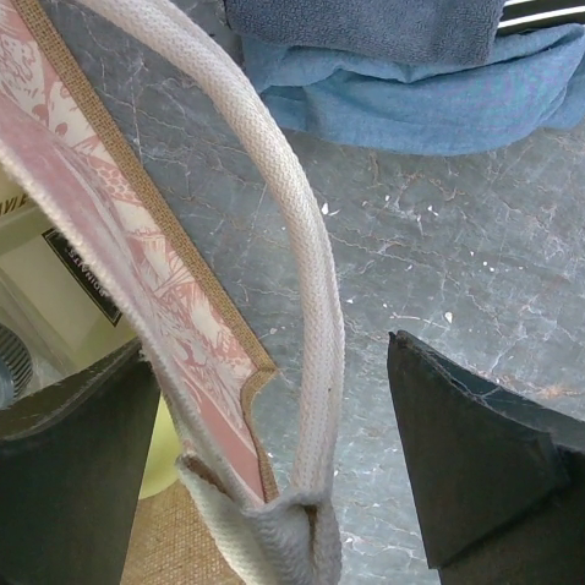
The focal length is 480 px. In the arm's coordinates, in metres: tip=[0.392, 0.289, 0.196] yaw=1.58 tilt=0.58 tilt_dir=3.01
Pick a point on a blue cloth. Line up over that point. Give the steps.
Blue cloth: at (540, 82)
Going straight down, the gripper lands at: (250, 235)
Error right in the image ≈ 0.155 m
Error up in the image ≈ 0.092 m
Image right, in the arm's axes = (cos(yaw), sin(yaw)) = (cos(1.58), sin(1.58)) = (-0.009, 1.000)
Image up, in the arm's axes = (-sin(yaw), cos(yaw)) = (-1.000, -0.009)
Move = error right × image right + error up × image up = 0.155 × (-0.009, 1.000) + 0.092 × (-1.000, -0.009) = (-0.093, 0.154) m
New position = tip + move = (0.392, 0.289) + (-0.093, 0.154) = (0.299, 0.443) m
Distance to move = √((-0.093)² + 0.154²) = 0.180 m
Lined up to begin with (within 0.02 m)? 0.180 ≥ 0.02, so no
